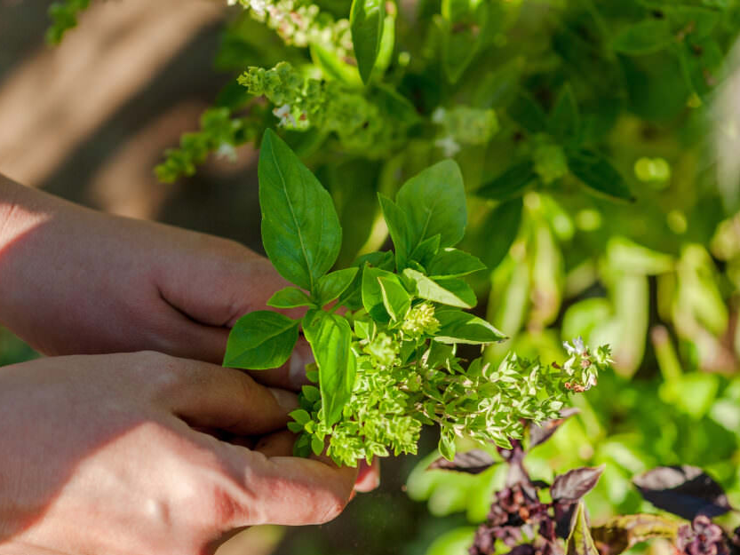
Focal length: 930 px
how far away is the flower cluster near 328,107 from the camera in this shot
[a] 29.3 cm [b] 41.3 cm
b

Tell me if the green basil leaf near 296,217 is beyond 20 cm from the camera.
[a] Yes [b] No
a

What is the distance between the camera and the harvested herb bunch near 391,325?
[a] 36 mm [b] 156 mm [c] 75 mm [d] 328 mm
d

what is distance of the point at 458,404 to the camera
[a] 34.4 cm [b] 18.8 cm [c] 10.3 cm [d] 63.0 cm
a

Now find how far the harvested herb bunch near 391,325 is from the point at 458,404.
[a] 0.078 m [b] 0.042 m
b

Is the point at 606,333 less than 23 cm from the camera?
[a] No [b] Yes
a

